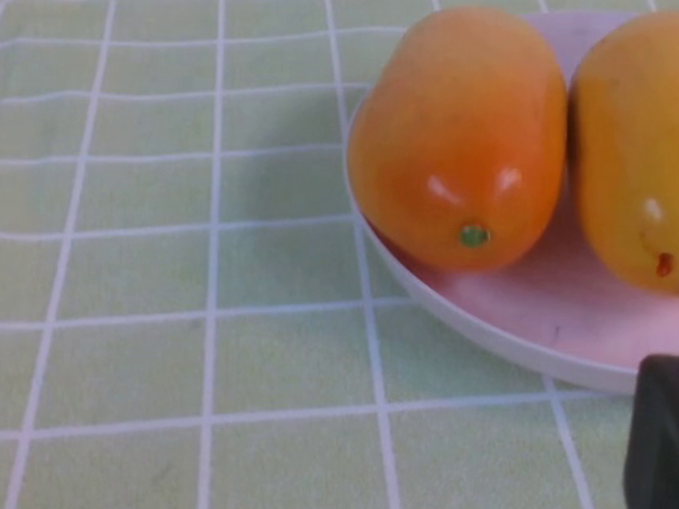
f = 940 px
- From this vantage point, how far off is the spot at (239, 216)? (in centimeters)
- approximately 32.3 centimeters
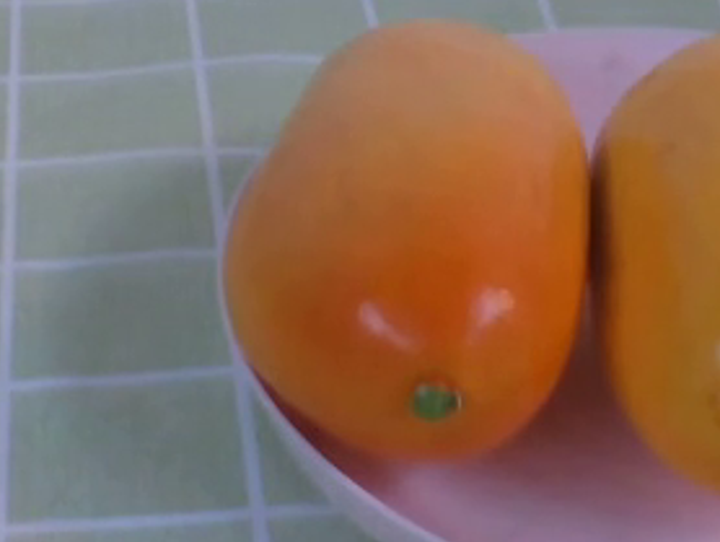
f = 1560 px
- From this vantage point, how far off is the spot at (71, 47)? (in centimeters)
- approximately 41.9 centimeters
